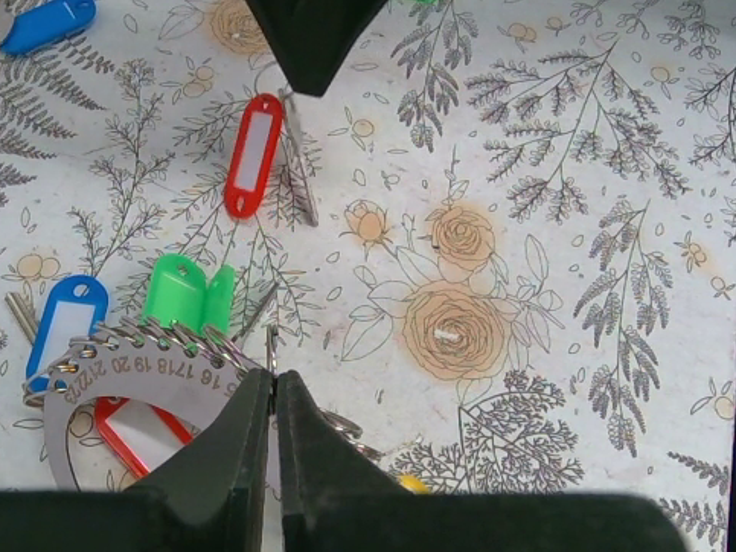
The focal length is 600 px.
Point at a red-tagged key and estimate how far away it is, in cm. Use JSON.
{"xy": [262, 119], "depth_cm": 23.0}
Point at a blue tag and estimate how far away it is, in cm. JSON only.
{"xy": [76, 305], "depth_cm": 22.0}
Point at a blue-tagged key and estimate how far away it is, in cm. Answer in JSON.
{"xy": [66, 16], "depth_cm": 26.8}
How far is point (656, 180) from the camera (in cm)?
25.4
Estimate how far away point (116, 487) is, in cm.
19.8
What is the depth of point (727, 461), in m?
0.210
